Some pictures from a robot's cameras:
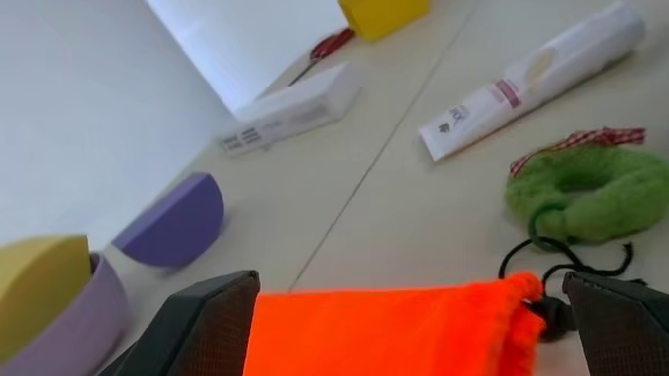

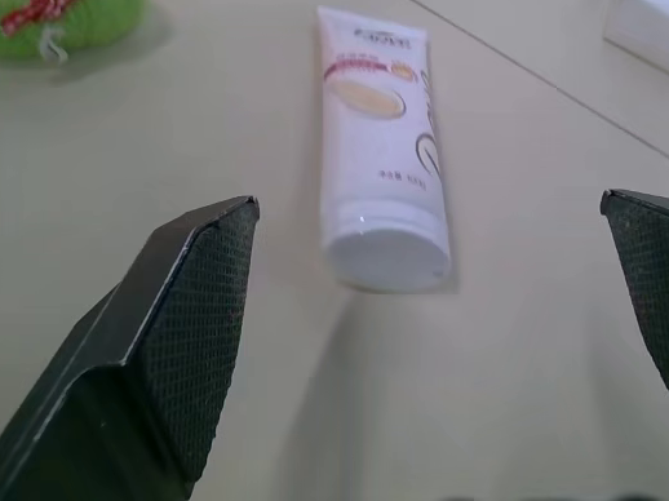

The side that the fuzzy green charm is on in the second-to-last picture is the right.
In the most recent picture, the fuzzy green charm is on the left.
